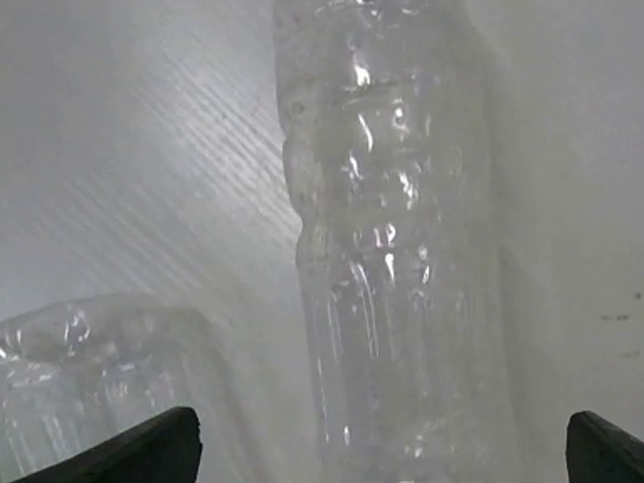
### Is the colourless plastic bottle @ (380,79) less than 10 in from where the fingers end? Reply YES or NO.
YES

